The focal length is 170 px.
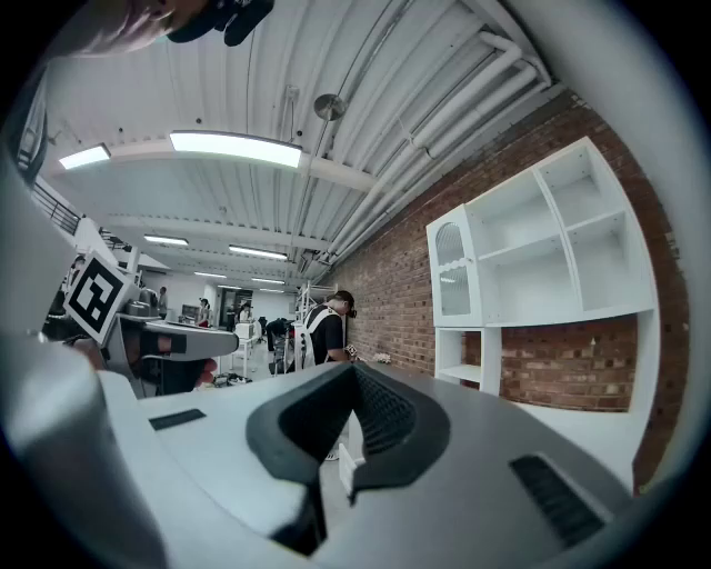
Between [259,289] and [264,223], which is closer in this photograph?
[264,223]

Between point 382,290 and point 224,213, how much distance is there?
2.888 m

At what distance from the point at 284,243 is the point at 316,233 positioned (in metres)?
0.647

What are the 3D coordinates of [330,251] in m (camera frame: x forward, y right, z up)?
(2.898, -0.470, 0.519)

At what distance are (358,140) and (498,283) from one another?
164.4 cm

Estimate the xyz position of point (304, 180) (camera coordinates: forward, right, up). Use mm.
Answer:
(1723, -606, 1167)

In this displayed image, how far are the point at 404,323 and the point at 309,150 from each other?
1961 mm

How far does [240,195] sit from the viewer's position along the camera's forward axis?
6.366 ft

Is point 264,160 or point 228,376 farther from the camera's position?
point 228,376

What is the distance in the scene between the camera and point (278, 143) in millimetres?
963

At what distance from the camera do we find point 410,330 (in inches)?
57.75

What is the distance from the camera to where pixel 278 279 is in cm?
417.9

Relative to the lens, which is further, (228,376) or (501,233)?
(228,376)

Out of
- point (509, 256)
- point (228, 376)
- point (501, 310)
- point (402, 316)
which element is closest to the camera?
point (509, 256)

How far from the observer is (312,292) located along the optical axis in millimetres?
3417

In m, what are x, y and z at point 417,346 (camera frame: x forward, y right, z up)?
(1.361, 0.525, -0.570)

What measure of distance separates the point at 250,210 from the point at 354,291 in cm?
217.8

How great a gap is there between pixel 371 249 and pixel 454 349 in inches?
68.74

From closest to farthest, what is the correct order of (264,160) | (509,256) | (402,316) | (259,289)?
1. (509,256)
2. (264,160)
3. (402,316)
4. (259,289)

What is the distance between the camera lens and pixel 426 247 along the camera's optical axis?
1399 millimetres

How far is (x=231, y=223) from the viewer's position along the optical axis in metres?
2.638

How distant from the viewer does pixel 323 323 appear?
118.0 centimetres

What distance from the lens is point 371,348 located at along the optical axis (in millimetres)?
2035
